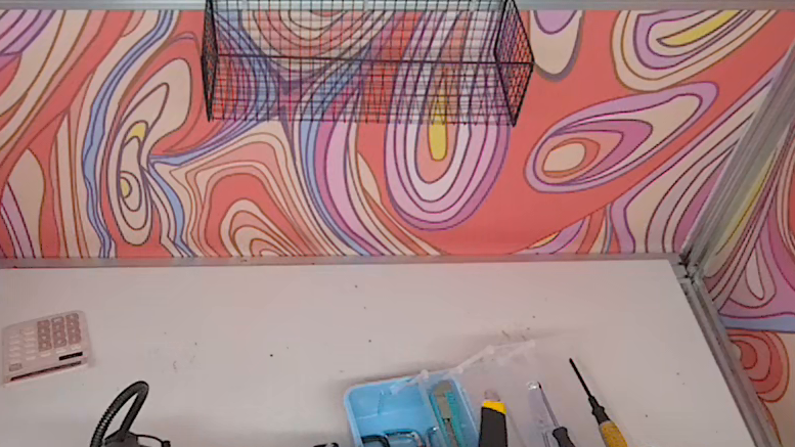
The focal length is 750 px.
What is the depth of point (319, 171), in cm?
116.0
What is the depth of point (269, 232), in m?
1.245
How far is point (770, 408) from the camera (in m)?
1.100
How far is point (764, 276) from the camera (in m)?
1.111
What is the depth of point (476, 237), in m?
1.258
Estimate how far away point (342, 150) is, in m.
1.133
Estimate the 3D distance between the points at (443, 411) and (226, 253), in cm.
50.4
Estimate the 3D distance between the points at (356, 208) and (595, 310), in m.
0.411
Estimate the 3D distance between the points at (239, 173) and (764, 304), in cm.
80.7
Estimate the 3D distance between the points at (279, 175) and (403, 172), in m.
0.192
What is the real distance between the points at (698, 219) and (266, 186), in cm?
71.0
